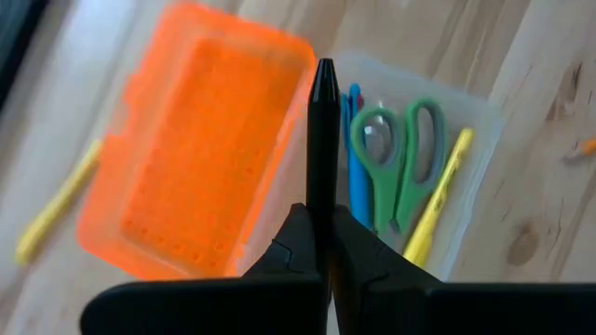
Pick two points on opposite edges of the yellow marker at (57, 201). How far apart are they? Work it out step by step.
Physical size ≈ 14.2 cm
Endpoints: (17, 261), (99, 140)
Size in pixels = sqrt((99 - 17)^2 + (261 - 140)^2) = 146 px
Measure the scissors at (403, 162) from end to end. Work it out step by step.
Physical size ≈ 8.2 cm
Endpoints: (395, 116), (414, 219)
Size in pixels = sqrt((414 - 395)^2 + (219 - 116)^2) = 105 px
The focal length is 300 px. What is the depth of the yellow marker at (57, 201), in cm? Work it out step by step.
Distance = focal length * physical size / size in pixels = 300 * 14.2 / 146 = 29.2 cm
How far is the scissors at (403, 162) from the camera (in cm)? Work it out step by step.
Distance = focal length * physical size / size in pixels = 300 * 8.2 / 105 = 23.4 cm
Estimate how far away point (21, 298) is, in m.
0.28
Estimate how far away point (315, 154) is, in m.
0.10
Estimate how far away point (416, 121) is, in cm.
23.6
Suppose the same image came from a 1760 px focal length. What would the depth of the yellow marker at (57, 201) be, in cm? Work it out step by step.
Distance = focal length * physical size / size in pixels = 1760 * 14.2 / 146 = 171.2 cm
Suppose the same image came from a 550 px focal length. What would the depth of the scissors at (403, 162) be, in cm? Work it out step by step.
Distance = focal length * physical size / size in pixels = 550 * 8.2 / 105 = 43.0 cm
